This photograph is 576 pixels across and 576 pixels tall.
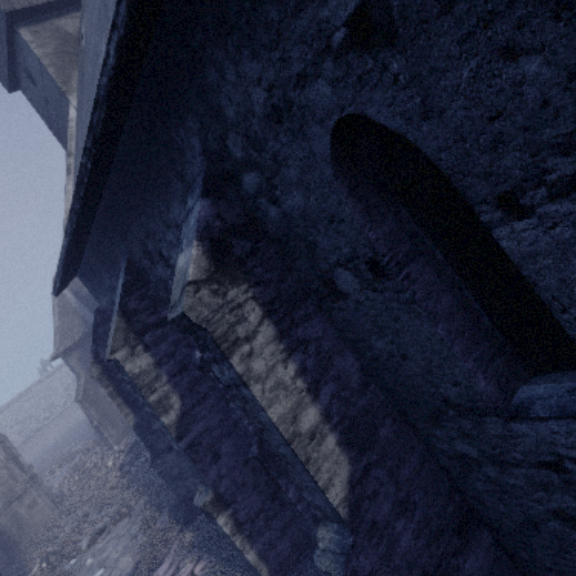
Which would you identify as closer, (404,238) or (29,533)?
(404,238)

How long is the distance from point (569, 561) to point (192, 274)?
4.37 m

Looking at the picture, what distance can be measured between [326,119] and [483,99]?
1.22 m

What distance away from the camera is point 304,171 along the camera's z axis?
399cm

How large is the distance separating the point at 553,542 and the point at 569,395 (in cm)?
183

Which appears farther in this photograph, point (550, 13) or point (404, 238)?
point (404, 238)

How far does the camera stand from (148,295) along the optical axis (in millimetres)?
8799

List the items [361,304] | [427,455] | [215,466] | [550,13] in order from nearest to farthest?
[550,13]
[361,304]
[427,455]
[215,466]

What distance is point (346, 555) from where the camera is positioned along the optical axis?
4.85 meters

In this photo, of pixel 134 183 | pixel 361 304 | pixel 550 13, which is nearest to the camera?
pixel 550 13

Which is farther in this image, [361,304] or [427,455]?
[427,455]

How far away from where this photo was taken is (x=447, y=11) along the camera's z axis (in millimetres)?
2377

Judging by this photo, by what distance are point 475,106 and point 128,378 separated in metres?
7.56

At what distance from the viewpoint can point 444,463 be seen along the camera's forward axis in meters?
5.30

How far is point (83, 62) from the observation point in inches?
425

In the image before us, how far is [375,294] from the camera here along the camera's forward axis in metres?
4.34

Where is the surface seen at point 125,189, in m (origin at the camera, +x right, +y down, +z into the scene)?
(-2.34, -1.45, 7.04)

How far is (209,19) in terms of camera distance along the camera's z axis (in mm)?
3654

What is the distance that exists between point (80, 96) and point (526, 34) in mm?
11521

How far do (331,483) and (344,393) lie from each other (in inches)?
32.3

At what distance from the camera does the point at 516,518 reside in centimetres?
496

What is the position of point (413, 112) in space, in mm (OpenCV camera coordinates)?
(782, -1091, 2906)

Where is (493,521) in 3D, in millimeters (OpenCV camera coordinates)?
(2120, 2352, 5317)
